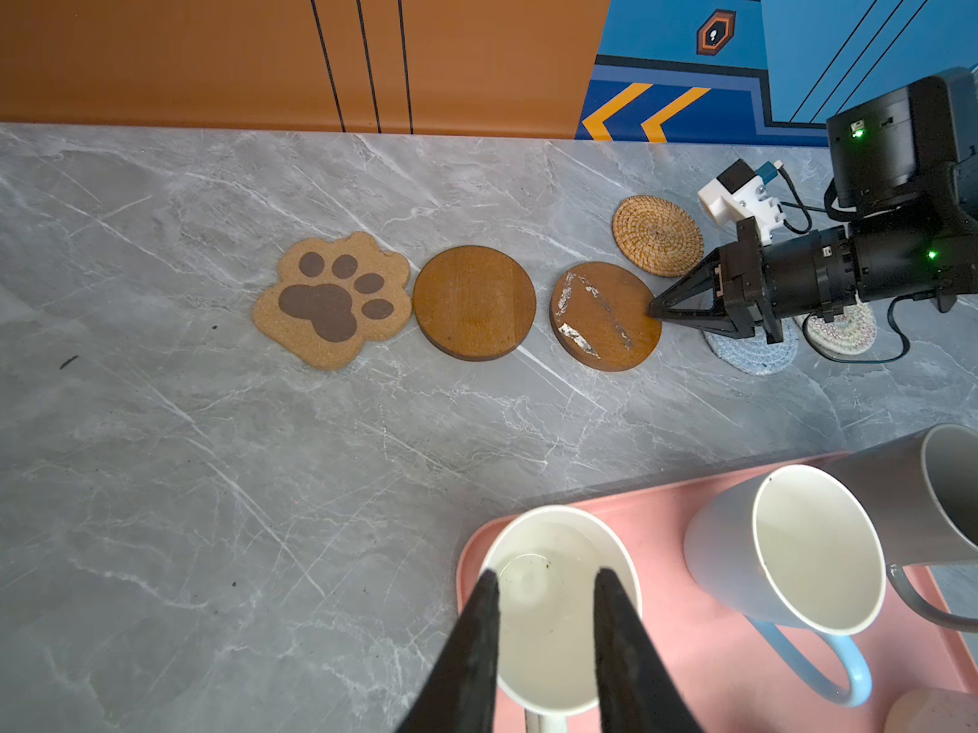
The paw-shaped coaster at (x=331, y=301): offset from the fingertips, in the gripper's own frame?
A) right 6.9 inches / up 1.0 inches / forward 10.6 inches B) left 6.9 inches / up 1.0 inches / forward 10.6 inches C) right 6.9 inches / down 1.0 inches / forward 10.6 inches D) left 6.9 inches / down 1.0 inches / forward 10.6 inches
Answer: D
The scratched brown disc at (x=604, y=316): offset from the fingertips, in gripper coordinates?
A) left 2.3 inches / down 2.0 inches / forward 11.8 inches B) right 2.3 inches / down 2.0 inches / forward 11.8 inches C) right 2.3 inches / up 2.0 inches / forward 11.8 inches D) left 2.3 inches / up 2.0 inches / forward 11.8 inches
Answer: B
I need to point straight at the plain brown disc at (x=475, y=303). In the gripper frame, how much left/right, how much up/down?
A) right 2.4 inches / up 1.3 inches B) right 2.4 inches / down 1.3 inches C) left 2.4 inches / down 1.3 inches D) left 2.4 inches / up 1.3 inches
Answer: C
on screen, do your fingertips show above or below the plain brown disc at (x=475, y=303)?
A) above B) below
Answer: B
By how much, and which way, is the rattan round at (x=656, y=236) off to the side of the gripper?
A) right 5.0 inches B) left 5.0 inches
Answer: A
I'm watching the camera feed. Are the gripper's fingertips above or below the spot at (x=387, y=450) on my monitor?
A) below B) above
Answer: A
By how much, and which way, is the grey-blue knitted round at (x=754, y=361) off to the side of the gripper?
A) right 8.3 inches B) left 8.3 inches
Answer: A
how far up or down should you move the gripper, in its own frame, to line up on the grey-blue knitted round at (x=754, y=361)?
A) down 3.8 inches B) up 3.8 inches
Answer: A
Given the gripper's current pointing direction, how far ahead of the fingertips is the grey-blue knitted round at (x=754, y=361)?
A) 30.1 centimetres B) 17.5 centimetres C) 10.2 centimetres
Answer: A
